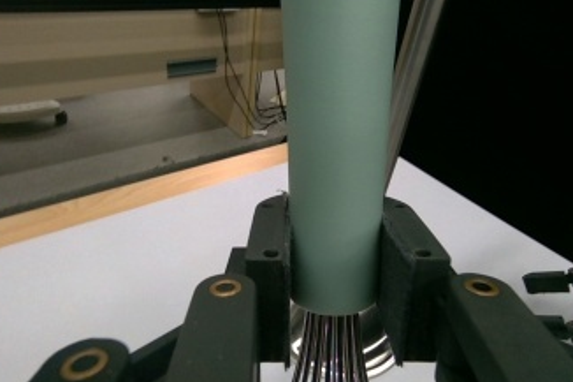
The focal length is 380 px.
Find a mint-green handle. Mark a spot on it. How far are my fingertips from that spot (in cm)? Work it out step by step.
Where the fingertips would meet: pixel (322, 231), depth: about 11.4 cm
Mint-green handle: pixel (338, 25), depth: about 7.3 cm
Forward = object depth - fingertip depth = 7.3 - 11.4 = -4.1 cm
Right of the fingertips: about 0.0 cm
Down from the fingertips: about -4.2 cm
Straight-line distance = sqrt(forward^2 + right^2 + down^2) = sqrt((-4.1)^2 + 0.0^2 + (-4.2)^2) = 5.9 cm
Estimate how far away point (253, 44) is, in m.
1.64
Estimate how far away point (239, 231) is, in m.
0.47
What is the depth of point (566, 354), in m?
0.05
